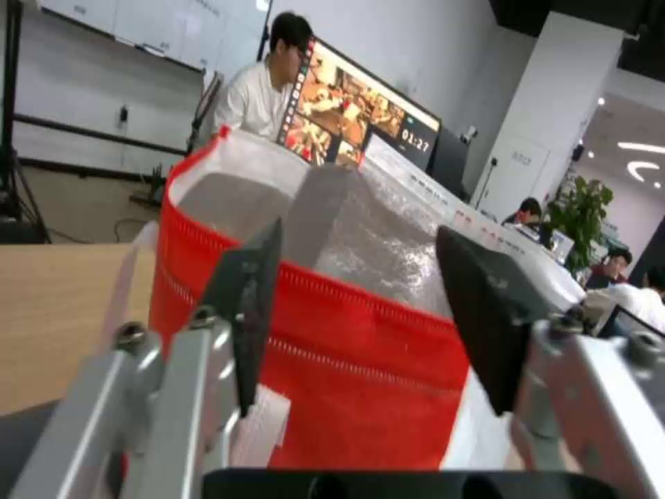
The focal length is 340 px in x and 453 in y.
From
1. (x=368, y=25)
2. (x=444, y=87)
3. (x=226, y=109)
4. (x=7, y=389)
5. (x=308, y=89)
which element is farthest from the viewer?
(x=444, y=87)

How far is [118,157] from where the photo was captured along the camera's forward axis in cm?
262.7

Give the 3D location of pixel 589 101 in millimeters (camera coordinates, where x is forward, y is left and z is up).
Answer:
(4335, -3318, 1440)

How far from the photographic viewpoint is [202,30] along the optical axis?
2695mm

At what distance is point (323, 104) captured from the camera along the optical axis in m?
1.403

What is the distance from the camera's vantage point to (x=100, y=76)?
237.4cm

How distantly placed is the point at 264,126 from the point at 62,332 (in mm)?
1611

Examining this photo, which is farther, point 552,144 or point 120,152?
point 552,144

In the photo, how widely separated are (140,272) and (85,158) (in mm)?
2468

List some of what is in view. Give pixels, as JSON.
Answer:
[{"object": "bag", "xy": [360, 375]}]

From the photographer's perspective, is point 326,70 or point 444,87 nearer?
point 326,70

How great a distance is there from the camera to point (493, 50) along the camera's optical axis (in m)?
5.472

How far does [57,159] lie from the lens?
2339 millimetres

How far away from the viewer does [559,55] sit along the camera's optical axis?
14.972 feet

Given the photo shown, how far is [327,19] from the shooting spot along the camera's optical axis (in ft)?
10.895

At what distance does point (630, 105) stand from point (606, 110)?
0.844 feet

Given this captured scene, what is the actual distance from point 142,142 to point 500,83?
5.134 metres

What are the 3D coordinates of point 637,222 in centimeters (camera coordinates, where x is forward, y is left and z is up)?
(465.2, -423.9, 28.1)
